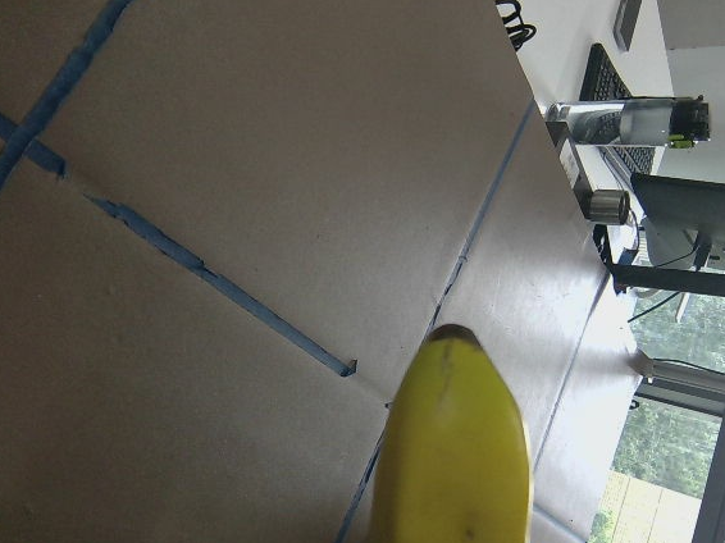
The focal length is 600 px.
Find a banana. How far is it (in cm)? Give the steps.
Location: (452, 483)
Endpoints: (379, 461), (530, 470)
Size in pixels = √((530 − 379)² + (470 − 461)²) = 151 px
Actual size ≈ 3.5 cm
Depth = focal length × actual size ÷ size in pixels = 600 × 3.5 ÷ 151 = 13.9 cm
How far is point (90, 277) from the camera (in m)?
0.329
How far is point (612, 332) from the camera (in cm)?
108.7
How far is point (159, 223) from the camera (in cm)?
35.6
